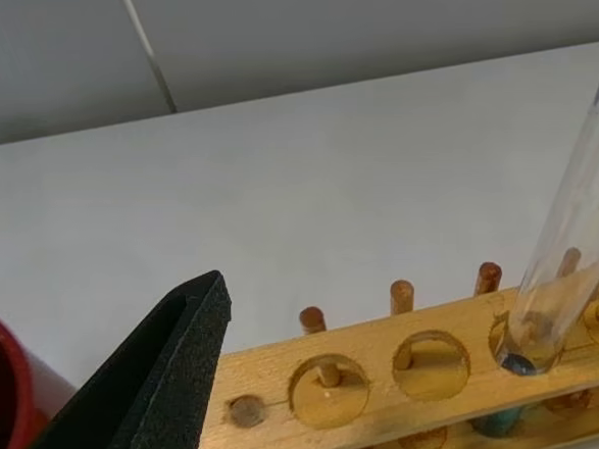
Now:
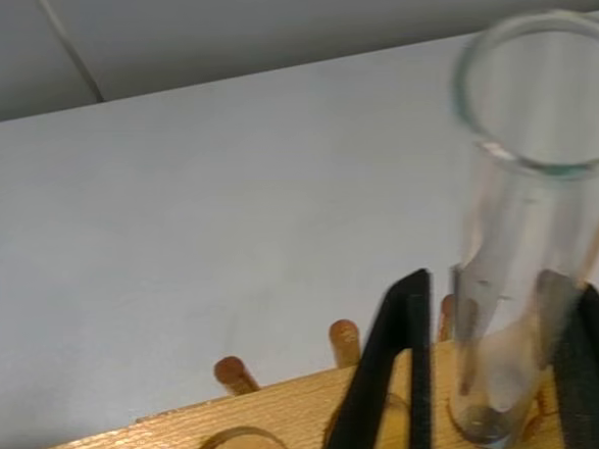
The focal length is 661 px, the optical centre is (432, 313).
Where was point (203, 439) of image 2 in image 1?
[299, 362]
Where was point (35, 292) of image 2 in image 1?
[124, 270]
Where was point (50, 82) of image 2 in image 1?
[135, 94]
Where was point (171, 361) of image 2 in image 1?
[241, 329]
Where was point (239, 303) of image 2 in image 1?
[298, 282]
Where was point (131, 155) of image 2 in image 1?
[203, 157]
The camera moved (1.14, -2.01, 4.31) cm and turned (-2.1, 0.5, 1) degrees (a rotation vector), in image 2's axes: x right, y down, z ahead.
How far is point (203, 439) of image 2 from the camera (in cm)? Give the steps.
Same point in image 1: (299, 362)
Lens distortion: small
Corrected for the turn = (299, 362) rotated by (2.1, -0.5, -1) degrees = (294, 340)
Shift in y = 340 − 439 = -99 px
Pixels from centre = 340 − 313 = 27 px
Depth = (focal length × move down − pixels from centre × move ahead) / shift = (661 × (-2.01) − 27 × 4.31) / (-99) = (-1328.61 − 116.37) / (-99) = -1444.98 / (-99) = 14.6 cm
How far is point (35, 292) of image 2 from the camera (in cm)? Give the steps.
Same point in image 1: (124, 270)
Lens distortion: small
Corrected for the turn = (124, 270) rotated by (2.1, -0.5, -1) degrees = (115, 251)
Shift in x = 115 − 35 = 80 px
Pixels from centre = 115 − 432 = -317 px
Depth = (focal length × move right − pixels from centre × move ahead) / shift = (661 × 1.14 − (-317) × 4.31) / 80 = (753.54 − (-1366.27)) / 80 = 2119.81 / 80 = 26.5 cm
